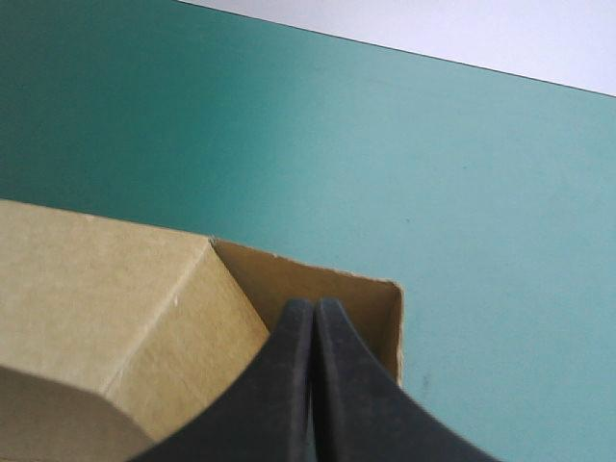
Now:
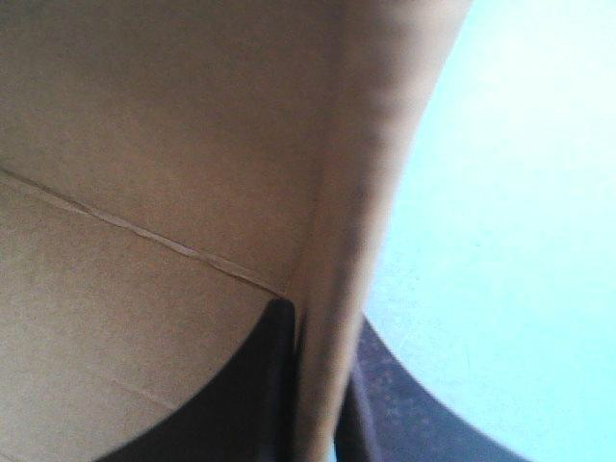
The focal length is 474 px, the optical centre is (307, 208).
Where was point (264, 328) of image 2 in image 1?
on the gripper
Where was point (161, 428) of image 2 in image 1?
on the gripper
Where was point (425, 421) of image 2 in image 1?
on the gripper
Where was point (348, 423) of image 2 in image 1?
on the gripper
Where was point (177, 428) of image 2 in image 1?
on the gripper
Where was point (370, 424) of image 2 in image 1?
on the gripper
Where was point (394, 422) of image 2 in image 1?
on the gripper
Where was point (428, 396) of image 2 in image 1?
on the gripper
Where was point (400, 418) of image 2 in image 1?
on the gripper
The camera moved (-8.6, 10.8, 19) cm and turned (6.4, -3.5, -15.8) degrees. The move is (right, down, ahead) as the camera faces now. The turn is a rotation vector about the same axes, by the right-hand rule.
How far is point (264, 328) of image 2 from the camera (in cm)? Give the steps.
Same point in image 1: it moves with the camera, so can't triangulate
Depth by eye ≈ 10.0 cm
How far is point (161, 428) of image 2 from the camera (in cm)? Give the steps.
Same point in image 1: it moves with the camera, so can't triangulate
Depth by eye ≈ 6.6 cm
